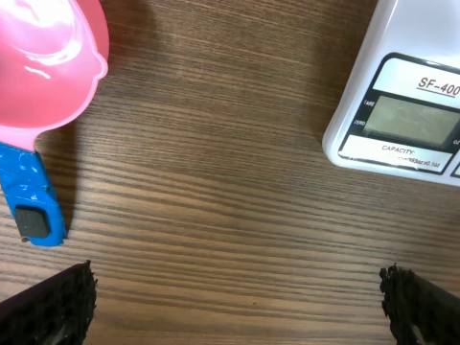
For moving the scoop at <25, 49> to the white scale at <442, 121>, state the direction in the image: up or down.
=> down
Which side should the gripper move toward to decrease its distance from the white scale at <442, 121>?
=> right
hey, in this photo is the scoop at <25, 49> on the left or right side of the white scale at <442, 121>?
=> left
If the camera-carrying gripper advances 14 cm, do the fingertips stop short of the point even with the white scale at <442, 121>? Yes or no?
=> No.
